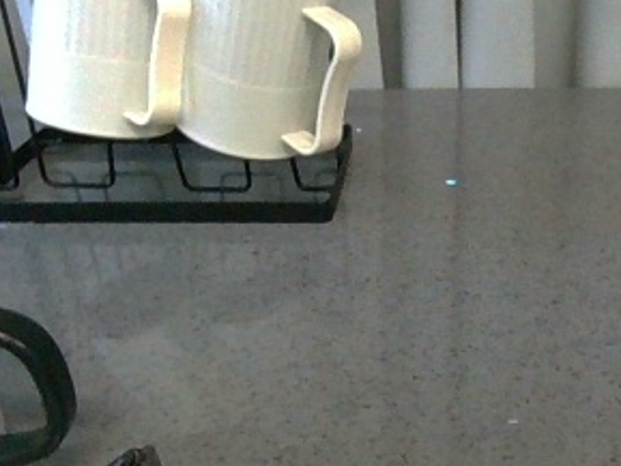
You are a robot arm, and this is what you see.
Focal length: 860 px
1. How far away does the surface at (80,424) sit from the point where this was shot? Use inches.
about 14.2 inches
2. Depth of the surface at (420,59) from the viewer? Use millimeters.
about 723 millimeters
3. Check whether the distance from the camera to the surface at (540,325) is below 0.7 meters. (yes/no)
yes
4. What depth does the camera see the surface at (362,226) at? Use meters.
about 0.502 meters
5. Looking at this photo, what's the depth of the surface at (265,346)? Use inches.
about 15.7 inches
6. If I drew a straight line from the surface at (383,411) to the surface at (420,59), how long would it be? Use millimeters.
about 439 millimeters
